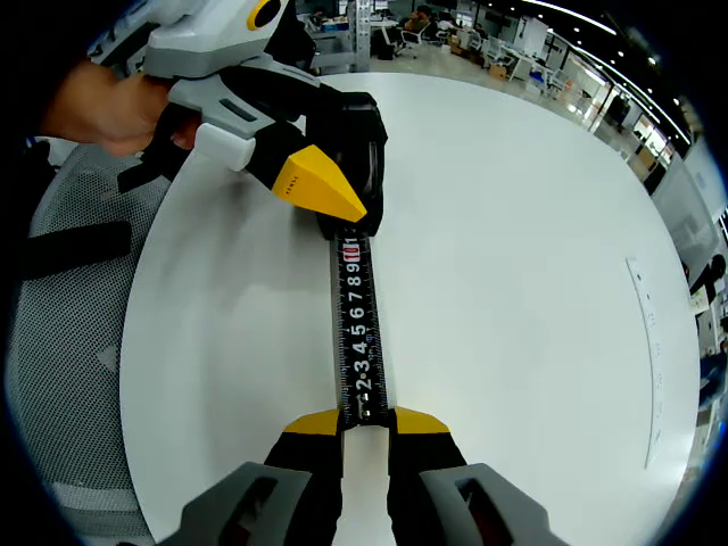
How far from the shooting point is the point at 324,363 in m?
0.14

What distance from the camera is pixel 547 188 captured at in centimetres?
20.0

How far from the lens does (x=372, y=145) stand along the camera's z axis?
0.12 metres

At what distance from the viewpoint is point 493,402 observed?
127 millimetres

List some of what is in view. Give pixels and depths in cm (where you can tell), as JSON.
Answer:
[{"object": "mesh chair", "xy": [67, 377]}, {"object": "blade", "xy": [356, 324], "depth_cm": 12.4}]

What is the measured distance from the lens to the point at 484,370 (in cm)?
13.5

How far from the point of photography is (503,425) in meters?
0.12

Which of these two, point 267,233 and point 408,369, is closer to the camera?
point 408,369

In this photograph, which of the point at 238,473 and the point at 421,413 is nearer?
the point at 238,473

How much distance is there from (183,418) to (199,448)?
25mm

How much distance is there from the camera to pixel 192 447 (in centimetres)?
10.8

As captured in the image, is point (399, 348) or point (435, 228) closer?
point (399, 348)

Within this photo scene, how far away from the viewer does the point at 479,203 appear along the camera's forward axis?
7.22 inches

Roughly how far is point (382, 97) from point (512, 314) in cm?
32.2

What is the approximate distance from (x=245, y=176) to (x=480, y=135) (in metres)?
0.27

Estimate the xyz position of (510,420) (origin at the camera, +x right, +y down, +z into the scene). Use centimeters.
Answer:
(9.3, 8.6, 12.1)

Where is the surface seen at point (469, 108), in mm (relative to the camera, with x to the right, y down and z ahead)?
(149, -266, 258)

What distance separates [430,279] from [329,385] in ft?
0.30
